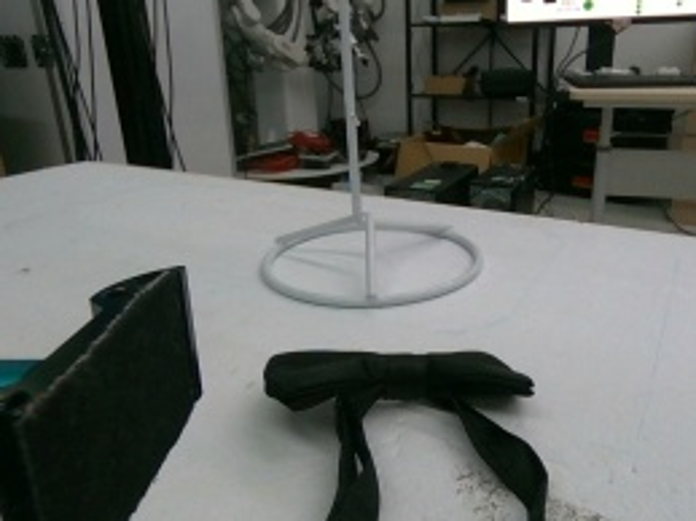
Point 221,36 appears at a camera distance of one hundred one inches.
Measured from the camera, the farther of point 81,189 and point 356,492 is point 81,189.
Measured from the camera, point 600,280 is thirteen inches away.
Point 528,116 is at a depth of one hundred seventeen inches.
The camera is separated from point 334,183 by one hundred sixteen inches.
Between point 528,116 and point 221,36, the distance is sixty-one inches.
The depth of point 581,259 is fourteen inches.
